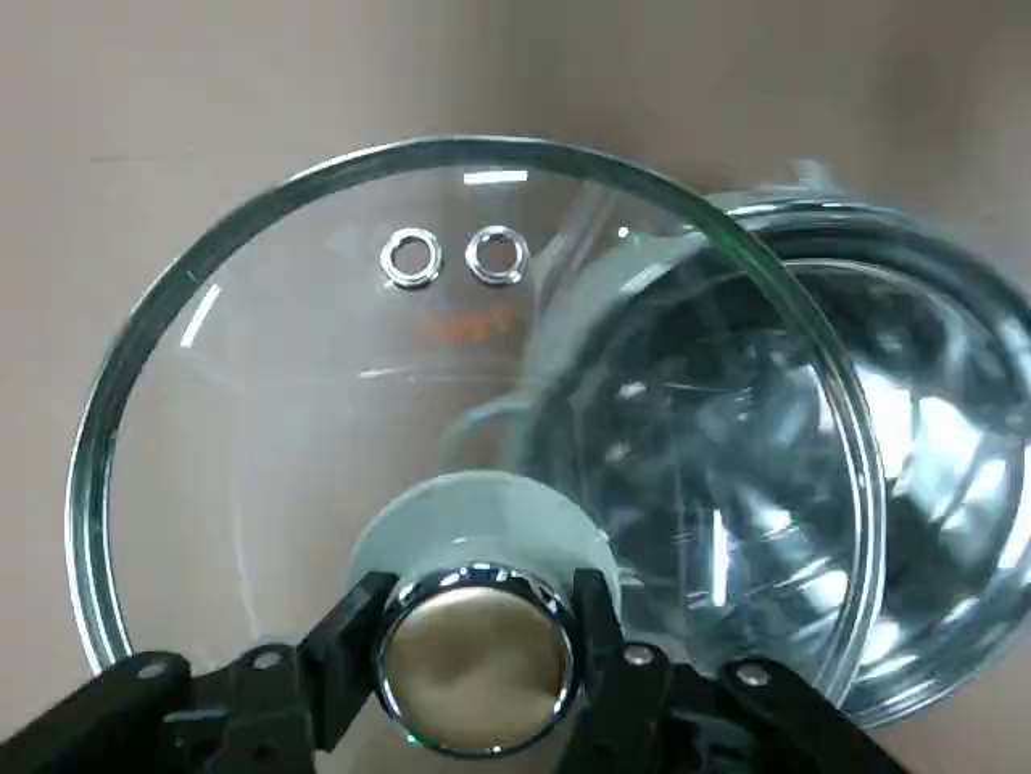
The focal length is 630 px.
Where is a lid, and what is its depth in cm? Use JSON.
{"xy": [339, 350], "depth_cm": 30.9}
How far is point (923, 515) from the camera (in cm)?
29.6
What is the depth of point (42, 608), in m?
0.432
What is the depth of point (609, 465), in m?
0.276
